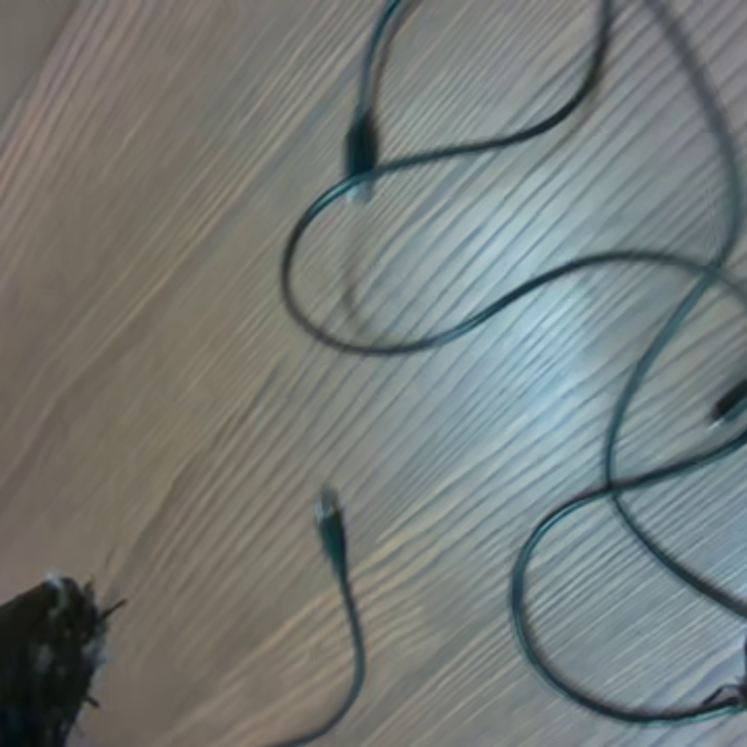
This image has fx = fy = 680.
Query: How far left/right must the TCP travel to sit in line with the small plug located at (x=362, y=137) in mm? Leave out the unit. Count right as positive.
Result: -41
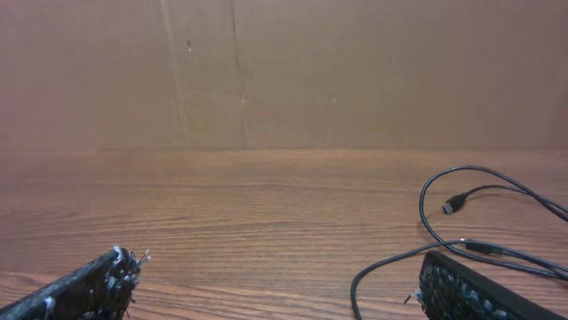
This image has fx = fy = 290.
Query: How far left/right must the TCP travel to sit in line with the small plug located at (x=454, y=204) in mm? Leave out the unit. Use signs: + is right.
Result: 247
